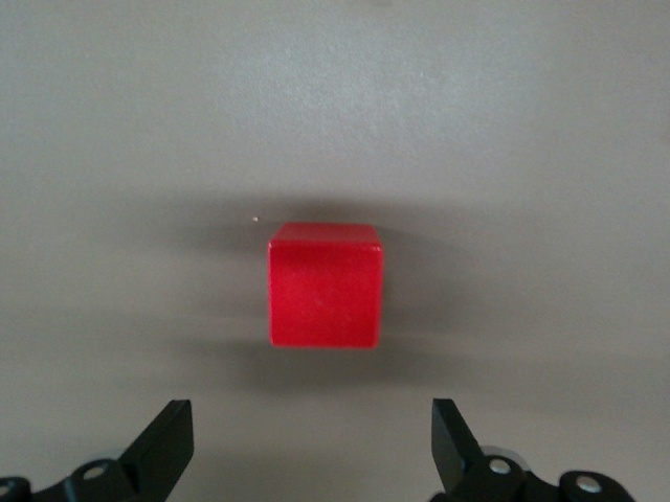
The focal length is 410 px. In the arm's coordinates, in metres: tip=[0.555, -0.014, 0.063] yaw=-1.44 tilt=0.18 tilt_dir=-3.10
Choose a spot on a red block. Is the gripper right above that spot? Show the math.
Red block: at (325, 266)
Going straight down, the gripper lands at: (322, 330)
Error right in the image: about 0.006 m
Error up in the image: about 0.053 m
Image right, in the arm's axes = (cos(yaw), sin(yaw)) = (cos(-1.44), sin(-1.44)) = (0.130, -0.991)
Image up, in the arm's axes = (-sin(yaw), cos(yaw)) = (0.991, 0.130)
Move = error right * image right + error up * image up = 0.006 * (0.130, -0.991) + 0.053 * (0.991, 0.130) = (0.053, 0.001) m
New position = tip + move = (0.555, -0.014) + (0.053, 0.001) = (0.608, -0.013) m
Distance to move = sqrt(0.053^2 + 0.001^2) = 0.053 m
Lined up (within 0.02 m)? 0.053 >= 0.02, so no
